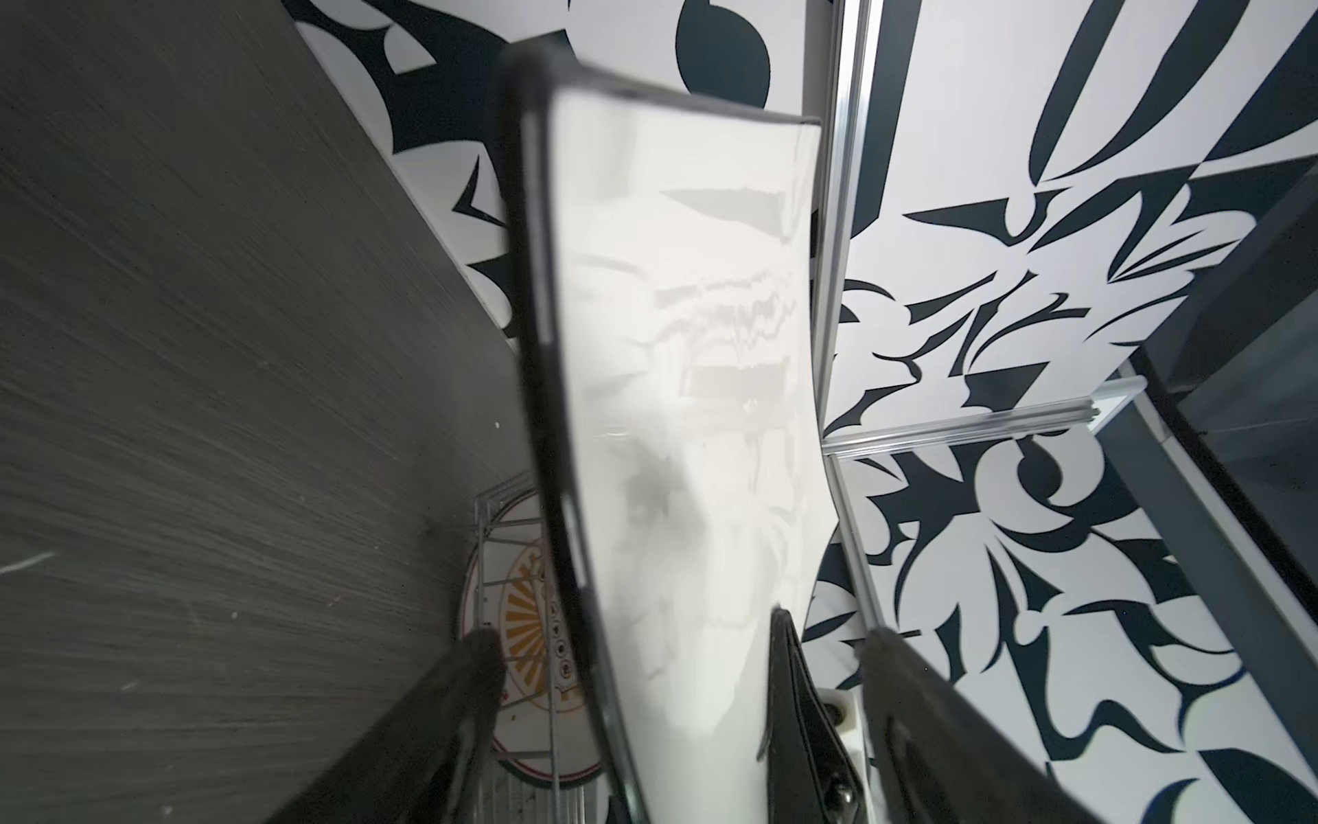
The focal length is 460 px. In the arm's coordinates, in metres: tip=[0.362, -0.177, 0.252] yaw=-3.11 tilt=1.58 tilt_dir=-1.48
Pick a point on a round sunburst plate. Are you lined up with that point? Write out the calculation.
Round sunburst plate: at (524, 613)
Spot straight below the gripper: left of the image
Gap right in the image ≈ 0.200 m
Gap up in the image ≈ 0.221 m
Image right, in the arm's axes = (cos(yaw), sin(yaw)) = (cos(-3.11), sin(-3.11)) = (-1.000, -0.032)
Image up, in the arm's axes = (-sin(yaw), cos(yaw)) = (0.032, -1.000)
Move = gap right · image right + gap up · image up = 0.200 · (-1.000, -0.032) + 0.221 · (0.032, -1.000) = (-0.193, -0.227) m
Goal = tip + move = (0.362, -0.177) + (-0.193, -0.227) = (0.169, -0.404) m
Distance to move = √((-0.193)² + (-0.227)²) = 0.298 m
Lined up (within 0.02 m)? 0.298 ≥ 0.02, so no
